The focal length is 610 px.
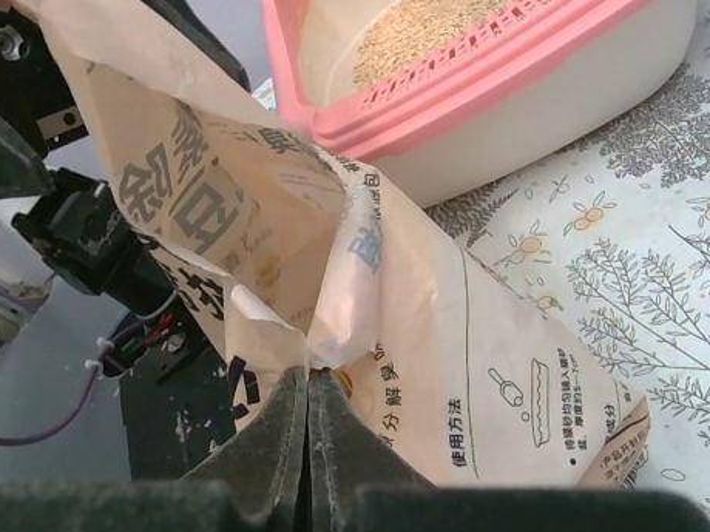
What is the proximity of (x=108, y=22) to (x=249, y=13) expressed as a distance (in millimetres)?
678

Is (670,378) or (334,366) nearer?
(334,366)

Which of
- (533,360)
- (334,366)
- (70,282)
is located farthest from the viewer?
(70,282)

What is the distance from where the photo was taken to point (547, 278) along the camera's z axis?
1.091 feet

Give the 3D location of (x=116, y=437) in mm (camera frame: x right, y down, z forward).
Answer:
(-200, 144, 488)

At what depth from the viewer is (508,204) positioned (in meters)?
0.385

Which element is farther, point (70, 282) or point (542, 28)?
point (70, 282)

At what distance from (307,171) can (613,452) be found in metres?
0.130

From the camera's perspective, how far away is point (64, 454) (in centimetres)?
52.2

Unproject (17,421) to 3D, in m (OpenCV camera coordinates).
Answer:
(-0.363, 0.168, 0.619)

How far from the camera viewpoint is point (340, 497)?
0.234ft

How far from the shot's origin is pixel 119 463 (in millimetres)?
463

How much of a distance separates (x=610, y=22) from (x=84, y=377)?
539 millimetres

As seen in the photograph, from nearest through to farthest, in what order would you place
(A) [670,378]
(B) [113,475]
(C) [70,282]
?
(A) [670,378] → (B) [113,475] → (C) [70,282]

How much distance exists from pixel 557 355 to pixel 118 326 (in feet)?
1.703

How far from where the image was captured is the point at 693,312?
0.276 meters

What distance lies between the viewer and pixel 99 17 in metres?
0.149

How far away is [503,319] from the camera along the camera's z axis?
0.181 metres

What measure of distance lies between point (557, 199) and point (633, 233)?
55 millimetres

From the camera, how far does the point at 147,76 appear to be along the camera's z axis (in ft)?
0.501

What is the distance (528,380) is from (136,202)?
121 millimetres

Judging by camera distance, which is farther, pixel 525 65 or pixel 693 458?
pixel 525 65

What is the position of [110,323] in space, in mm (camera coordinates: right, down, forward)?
(-261, 61, 627)
